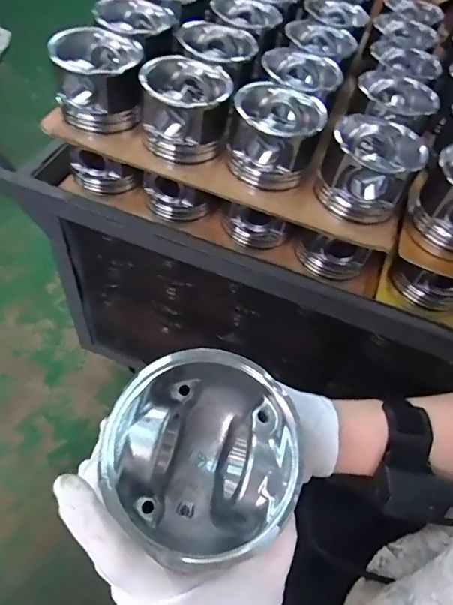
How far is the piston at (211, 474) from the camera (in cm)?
25.8
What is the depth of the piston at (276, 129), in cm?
56.7
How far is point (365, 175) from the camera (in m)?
0.51
